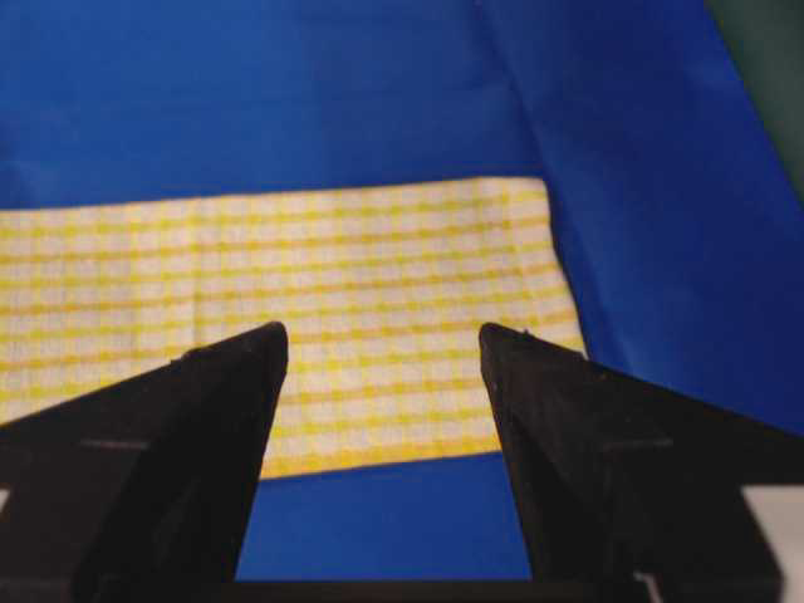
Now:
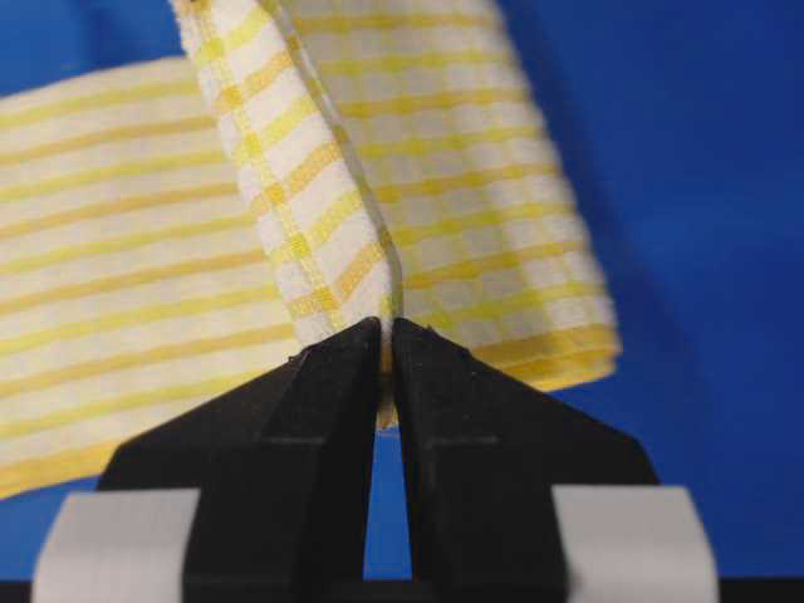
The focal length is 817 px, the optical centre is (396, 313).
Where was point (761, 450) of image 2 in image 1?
[477, 544]
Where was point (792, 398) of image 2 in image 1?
[500, 508]
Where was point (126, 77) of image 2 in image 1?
[25, 243]
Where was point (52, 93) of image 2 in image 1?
out of view
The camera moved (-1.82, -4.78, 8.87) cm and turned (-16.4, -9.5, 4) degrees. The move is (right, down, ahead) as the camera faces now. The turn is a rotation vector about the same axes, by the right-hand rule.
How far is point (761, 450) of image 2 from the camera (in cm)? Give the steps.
Same point in image 1: (477, 544)
Lens distortion: small
Corrected for the turn = (477, 544) rotated by (16.4, 9.5, -4) degrees = (620, 296)
Shift in y = 296 - 450 = -154 px
Pixels from centre = 296 - 313 = -17 px
Depth = (focal length · move down - pixels from centre · move ahead) / shift = (817 · (-4.78) - (-17) · 8.87) / (-154) = (-3905.26 - (-150.79)) / (-154) = -3754.47 / (-154) = 24.4 cm
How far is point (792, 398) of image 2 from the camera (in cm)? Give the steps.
Same point in image 1: (500, 508)
Lens distortion: small
Corrected for the turn = (500, 508) rotated by (16.4, 9.5, -4) degrees = (644, 260)
Shift in x = 644 - 792 = -148 px
Pixels from centre = 644 - 396 = 248 px
Depth = (focal length · move right - pixels from centre · move ahead) / shift = (817 · (-1.82) - 248 · 8.87) / (-148) = (-1486.94 - 2199.76) / (-148) = -3686.7 / (-148) = 24.9 cm
